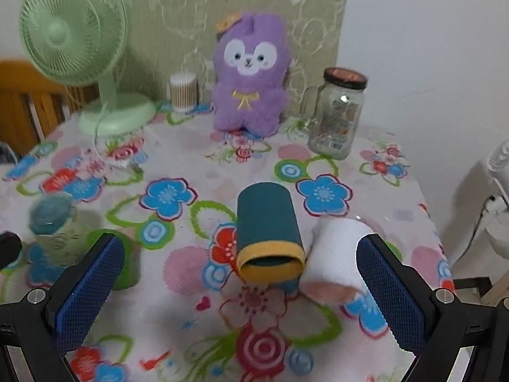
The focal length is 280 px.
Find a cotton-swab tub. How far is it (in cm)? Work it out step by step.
Location: (182, 92)
Edges: (183, 72), (183, 113)
Span in pixels = 113 − 72 = 41 px
Physical span ≈ 8.7 cm
Distance from the camera = focal length × physical span / span in pixels = 280 × 8.7 / 41 = 59.4 cm
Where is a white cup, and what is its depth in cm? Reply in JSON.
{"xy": [338, 262], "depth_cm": 22.5}
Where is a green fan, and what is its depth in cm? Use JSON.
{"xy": [77, 42], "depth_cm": 34.8}
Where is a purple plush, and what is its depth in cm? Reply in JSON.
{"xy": [250, 73], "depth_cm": 46.0}
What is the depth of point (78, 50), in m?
0.358
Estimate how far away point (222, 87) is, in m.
0.488
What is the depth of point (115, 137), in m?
0.491
